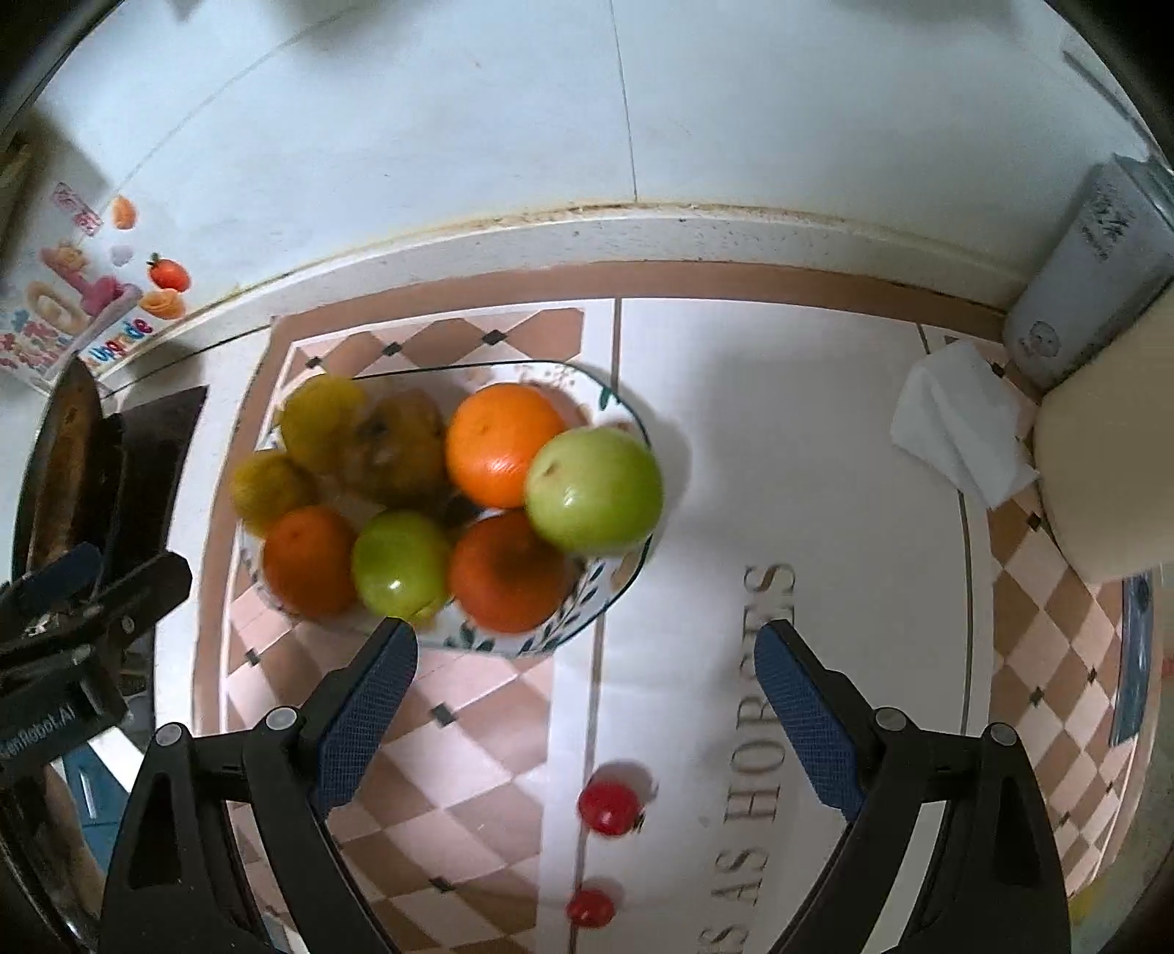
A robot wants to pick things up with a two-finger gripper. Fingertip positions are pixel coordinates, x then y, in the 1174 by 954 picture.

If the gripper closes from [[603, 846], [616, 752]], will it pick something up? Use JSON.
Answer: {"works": true}

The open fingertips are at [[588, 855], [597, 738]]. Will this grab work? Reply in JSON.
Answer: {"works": true}

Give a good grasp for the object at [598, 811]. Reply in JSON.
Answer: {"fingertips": [[562, 790], [661, 811]]}

